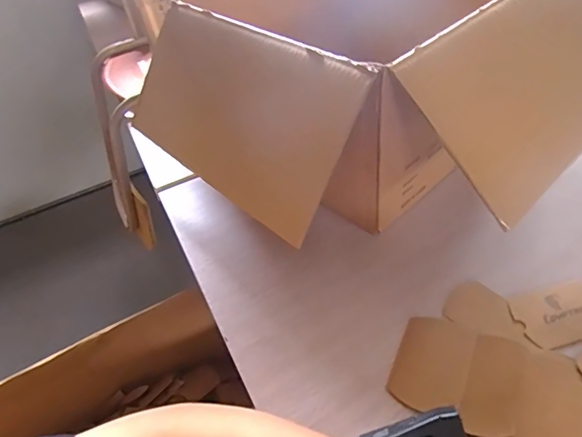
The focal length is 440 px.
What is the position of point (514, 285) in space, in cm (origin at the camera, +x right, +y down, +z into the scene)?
(23.6, 7.0, 46.7)

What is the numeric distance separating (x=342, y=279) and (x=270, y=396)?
151mm

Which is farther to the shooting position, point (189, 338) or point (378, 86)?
point (189, 338)

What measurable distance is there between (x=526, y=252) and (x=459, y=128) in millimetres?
182

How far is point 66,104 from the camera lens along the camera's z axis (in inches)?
54.09

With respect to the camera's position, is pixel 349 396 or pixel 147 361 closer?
pixel 349 396

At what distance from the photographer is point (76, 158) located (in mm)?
1625

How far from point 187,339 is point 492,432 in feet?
2.092

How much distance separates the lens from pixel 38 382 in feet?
2.566

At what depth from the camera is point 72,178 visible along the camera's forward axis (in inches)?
67.97

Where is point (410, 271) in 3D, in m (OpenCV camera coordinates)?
(0.136, 0.059, 0.504)

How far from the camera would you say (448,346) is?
0.423 m

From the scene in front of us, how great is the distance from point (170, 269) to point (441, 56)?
1525 mm

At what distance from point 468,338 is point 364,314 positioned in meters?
0.103

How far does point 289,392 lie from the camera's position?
42.1 centimetres

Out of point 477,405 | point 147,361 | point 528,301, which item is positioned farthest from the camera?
point 147,361

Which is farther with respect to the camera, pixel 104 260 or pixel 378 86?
pixel 104 260

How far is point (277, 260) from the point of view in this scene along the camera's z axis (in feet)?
1.749

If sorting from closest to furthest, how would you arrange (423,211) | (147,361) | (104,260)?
(423,211) → (147,361) → (104,260)

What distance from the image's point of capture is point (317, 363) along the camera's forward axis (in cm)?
43.8

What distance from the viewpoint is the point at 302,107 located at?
1.429 ft

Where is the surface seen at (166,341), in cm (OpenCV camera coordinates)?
(-23.9, 23.3, 86.6)

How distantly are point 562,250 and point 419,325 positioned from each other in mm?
191
